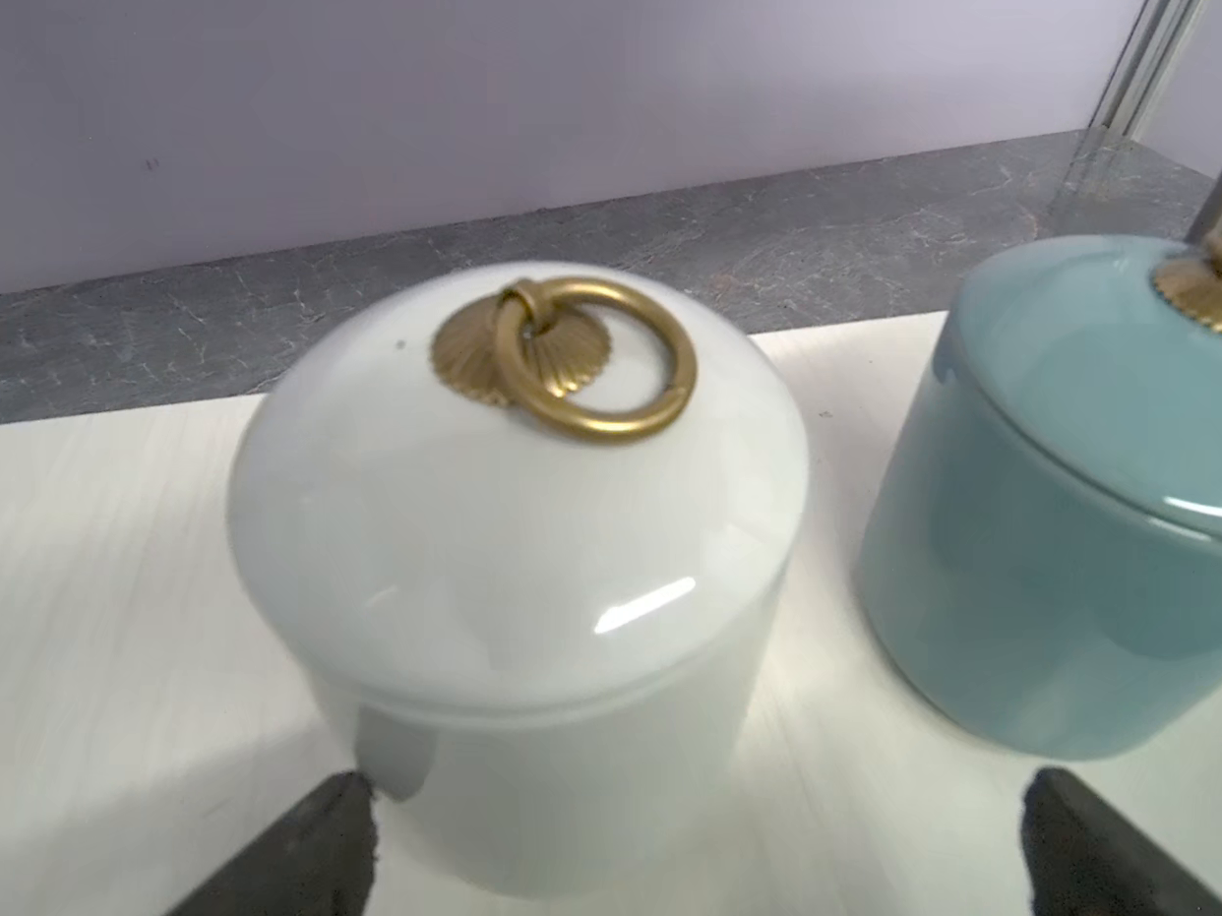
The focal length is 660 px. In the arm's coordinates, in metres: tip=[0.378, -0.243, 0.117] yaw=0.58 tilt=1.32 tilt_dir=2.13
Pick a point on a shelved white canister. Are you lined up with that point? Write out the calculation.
Shelved white canister: pixel (519, 568)
Spot straight below the gripper: (685, 808)
Error right in the picture ≈ -0.020 m
Error up in the picture ≈ 0.004 m
Picture right, in the arm's axes = (cos(yaw), sin(yaw)) = (cos(0.58), sin(0.58)) = (0.836, 0.548)
Picture up, in the arm's axes = (-sin(yaw), cos(yaw)) = (-0.548, 0.836)
Move = error right × picture right + error up × picture up = -0.020 × (0.836, 0.548) + 0.004 × (-0.548, 0.836) = (-0.019, -0.008) m
Target = tip + move = (0.378, -0.243) + (-0.019, -0.008) = (0.359, -0.251) m
Distance to move = √((-0.019)² + (-0.008)²) = 0.021 m
Lined up (within 0.02 m)? 0.021 ≥ 0.02, so no
